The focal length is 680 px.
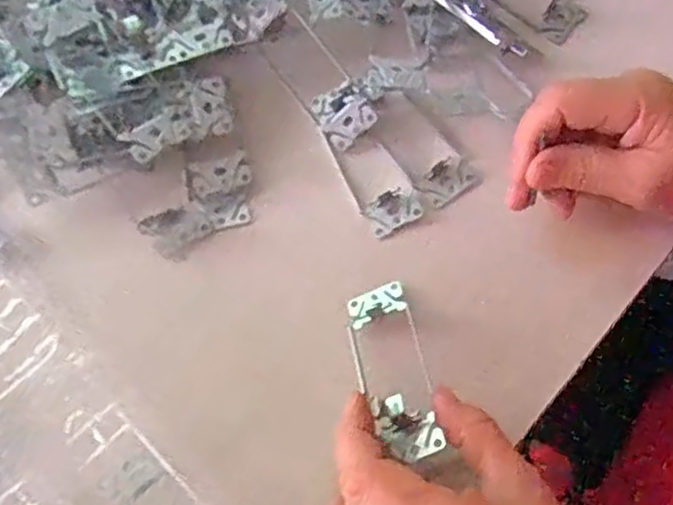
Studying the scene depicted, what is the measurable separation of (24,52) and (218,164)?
0.414 ft

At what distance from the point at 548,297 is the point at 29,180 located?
1.014ft

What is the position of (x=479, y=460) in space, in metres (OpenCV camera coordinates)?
(0.068, 0.098, 0.312)

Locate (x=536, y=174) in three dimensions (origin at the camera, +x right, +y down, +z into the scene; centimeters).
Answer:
(10.4, -4.0, 34.2)

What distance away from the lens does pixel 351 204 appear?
422 millimetres

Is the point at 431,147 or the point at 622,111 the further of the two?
the point at 431,147

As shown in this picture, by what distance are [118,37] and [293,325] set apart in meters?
0.20

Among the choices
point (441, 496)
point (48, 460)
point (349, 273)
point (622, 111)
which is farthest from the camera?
point (349, 273)

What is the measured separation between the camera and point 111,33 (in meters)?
0.44

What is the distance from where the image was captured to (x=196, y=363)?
395 millimetres

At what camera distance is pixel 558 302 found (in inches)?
14.82

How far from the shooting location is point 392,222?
0.41 metres

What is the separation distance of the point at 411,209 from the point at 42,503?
239mm

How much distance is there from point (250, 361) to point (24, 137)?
0.18 meters

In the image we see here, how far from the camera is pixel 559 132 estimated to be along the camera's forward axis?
13.28 inches

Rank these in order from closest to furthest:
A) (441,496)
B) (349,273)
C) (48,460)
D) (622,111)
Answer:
(441,496)
(622,111)
(48,460)
(349,273)

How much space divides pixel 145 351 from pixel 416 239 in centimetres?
15.9

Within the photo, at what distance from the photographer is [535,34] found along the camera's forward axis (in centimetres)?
43.4

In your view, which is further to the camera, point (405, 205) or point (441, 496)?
point (405, 205)

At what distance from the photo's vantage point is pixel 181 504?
1.149 ft

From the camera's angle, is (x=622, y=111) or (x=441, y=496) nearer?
(x=441, y=496)

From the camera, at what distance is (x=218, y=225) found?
0.43m

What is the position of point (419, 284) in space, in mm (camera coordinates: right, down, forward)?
(50, 19, 400)
